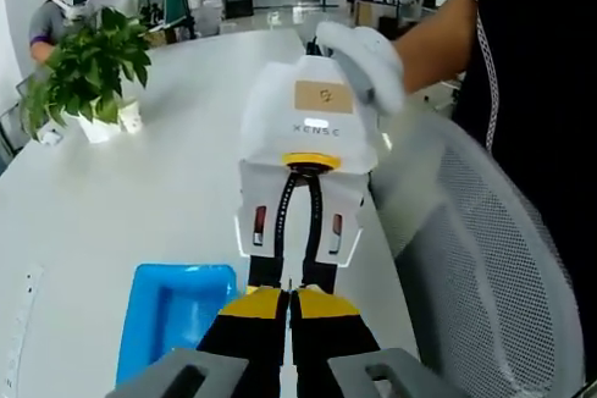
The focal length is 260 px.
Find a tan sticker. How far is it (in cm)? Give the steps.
Position in the image: (332, 98)
Endpoints: (296, 94), (352, 99)
Apparent span = √((352 − 296)² + (99 − 94)²) = 56 px
Real span ≈ 2.5 cm
Depth = focal length × real span / apparent span = 260 × 2.5 / 56 = 11.6 cm
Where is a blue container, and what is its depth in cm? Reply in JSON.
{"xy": [175, 303], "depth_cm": 26.6}
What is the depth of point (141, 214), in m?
0.380
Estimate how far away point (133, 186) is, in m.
0.432
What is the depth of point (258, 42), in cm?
122.3
